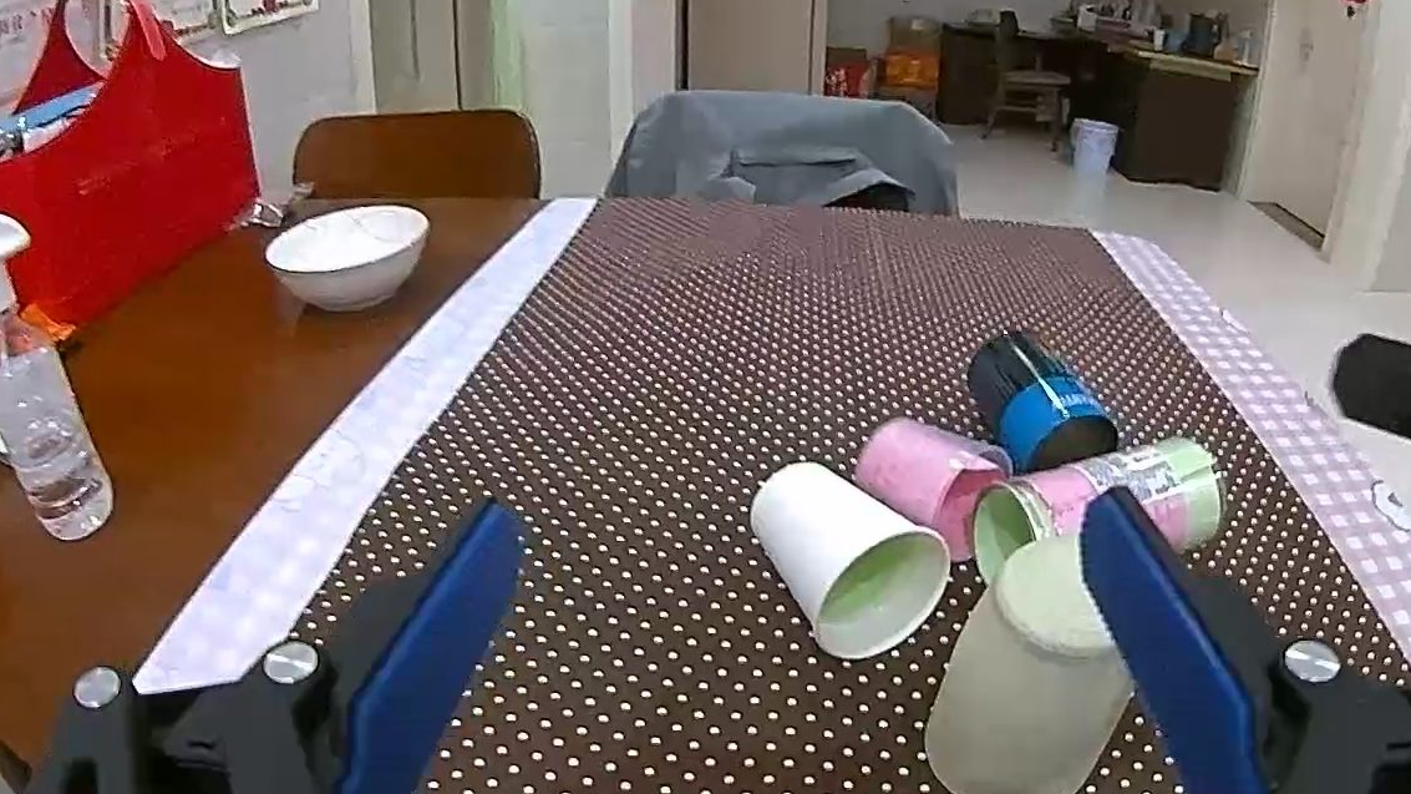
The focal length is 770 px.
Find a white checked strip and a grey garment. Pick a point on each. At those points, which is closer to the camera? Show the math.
White checked strip: at (1304, 435), depth ≈ 49.7 cm
Grey garment: at (696, 142), depth ≈ 111.6 cm
Depths: 49.7 < 111.6
Answer: white checked strip
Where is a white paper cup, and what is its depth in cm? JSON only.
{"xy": [827, 519], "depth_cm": 33.8}
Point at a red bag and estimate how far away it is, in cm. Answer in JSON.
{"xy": [150, 176], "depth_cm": 63.9}
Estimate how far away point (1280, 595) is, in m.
0.35
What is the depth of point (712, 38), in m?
3.88
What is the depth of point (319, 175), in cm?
102.2
